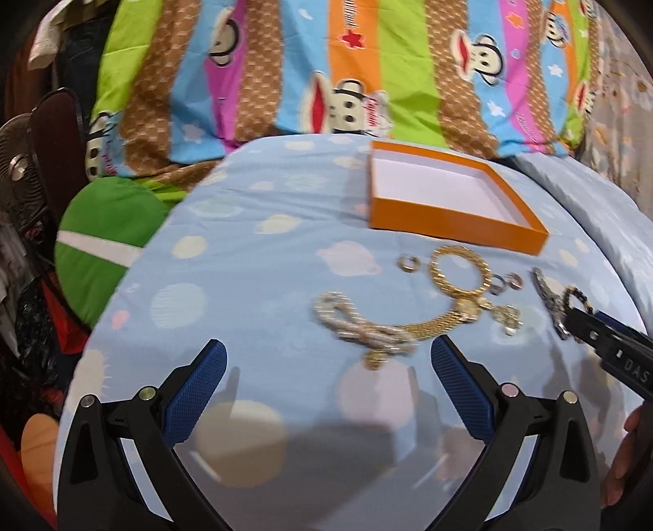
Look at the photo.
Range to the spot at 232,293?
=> 17.6 cm
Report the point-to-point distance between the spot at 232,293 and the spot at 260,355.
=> 5.6 cm
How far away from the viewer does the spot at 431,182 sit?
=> 31.8 cm
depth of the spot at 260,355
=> 14.2 cm
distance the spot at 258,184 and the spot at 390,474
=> 31.8 cm
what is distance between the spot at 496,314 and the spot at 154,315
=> 26.4 cm
